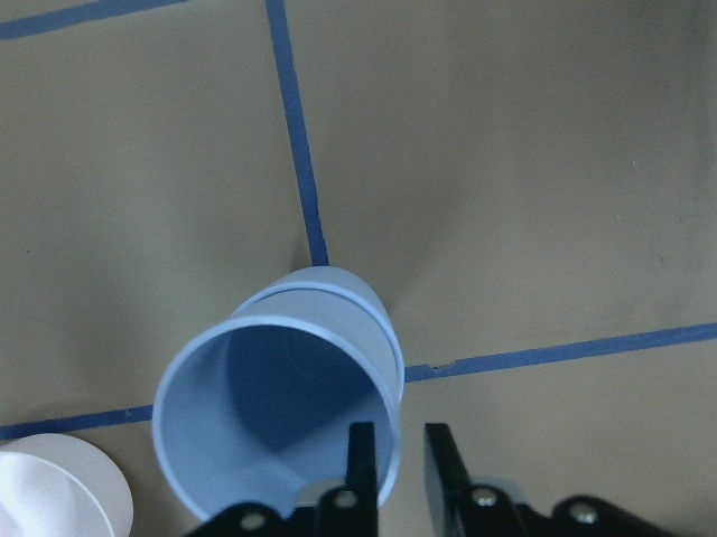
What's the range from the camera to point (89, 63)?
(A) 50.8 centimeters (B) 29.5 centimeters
B
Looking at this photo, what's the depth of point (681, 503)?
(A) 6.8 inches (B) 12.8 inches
B
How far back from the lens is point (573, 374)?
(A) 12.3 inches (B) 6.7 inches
A
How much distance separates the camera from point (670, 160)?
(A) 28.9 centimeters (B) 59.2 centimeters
A
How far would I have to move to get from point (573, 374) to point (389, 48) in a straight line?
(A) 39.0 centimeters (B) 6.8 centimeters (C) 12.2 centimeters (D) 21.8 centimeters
D
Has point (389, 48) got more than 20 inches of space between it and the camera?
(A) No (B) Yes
A
